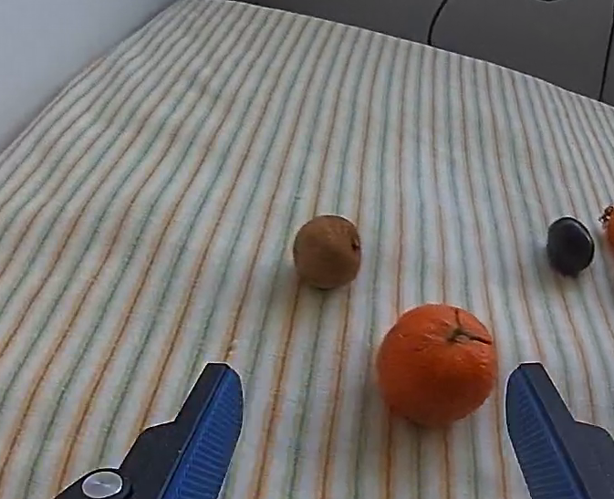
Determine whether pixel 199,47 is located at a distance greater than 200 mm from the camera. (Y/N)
Y
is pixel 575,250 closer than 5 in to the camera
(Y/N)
N
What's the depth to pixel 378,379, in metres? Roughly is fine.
roughly 0.16 m
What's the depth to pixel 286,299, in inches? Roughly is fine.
roughly 8 in
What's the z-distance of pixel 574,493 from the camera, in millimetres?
roughly 71 mm
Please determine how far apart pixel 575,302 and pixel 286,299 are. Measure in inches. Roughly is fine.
roughly 5 in
